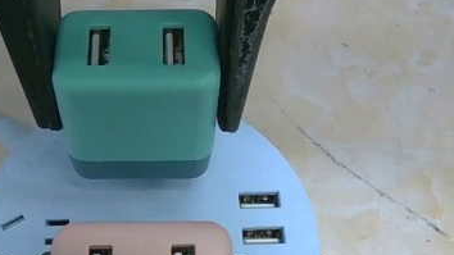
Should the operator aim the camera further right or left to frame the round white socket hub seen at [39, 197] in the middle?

Left

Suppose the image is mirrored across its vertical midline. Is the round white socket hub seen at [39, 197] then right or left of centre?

Right

